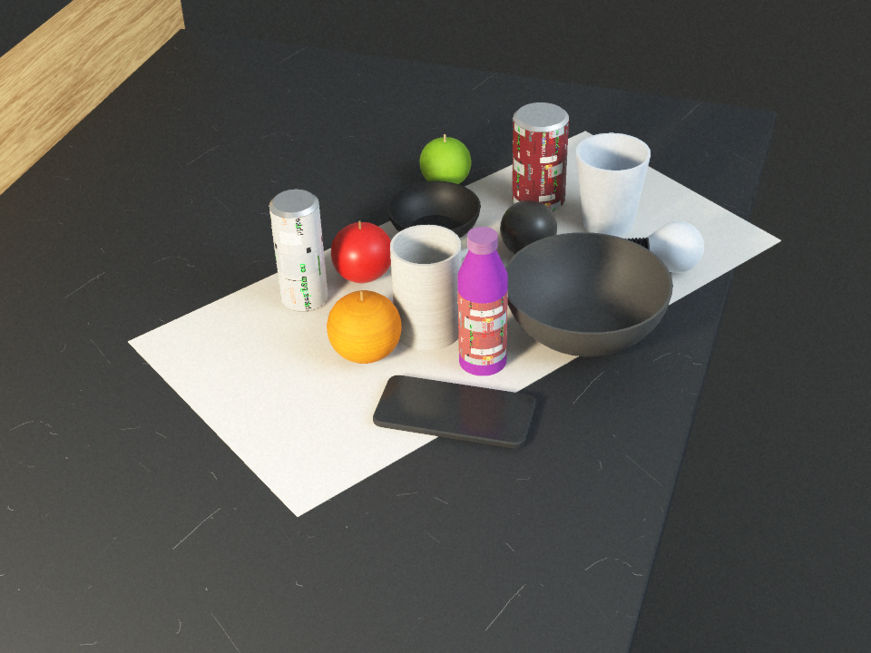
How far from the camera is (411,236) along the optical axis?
1370 millimetres

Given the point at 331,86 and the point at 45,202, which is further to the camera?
the point at 331,86

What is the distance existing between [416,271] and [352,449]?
0.194 metres

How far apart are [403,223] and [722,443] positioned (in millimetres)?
959

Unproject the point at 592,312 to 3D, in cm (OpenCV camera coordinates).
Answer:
(17.4, -1.6, 142.0)

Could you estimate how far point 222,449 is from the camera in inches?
50.17

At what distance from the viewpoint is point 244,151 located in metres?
1.715

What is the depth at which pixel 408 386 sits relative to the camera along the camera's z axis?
1.326 metres

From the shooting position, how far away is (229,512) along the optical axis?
3.963ft

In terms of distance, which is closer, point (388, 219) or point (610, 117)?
point (388, 219)

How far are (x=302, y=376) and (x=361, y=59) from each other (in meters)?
0.714

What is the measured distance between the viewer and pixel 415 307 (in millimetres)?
1348

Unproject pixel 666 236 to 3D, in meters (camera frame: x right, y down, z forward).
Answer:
(0.260, -0.101, 1.446)

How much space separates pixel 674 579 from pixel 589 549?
92.9 centimetres

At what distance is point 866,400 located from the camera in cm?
234.8

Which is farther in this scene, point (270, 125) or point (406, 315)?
point (270, 125)

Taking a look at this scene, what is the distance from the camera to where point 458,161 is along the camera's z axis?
1.594 meters
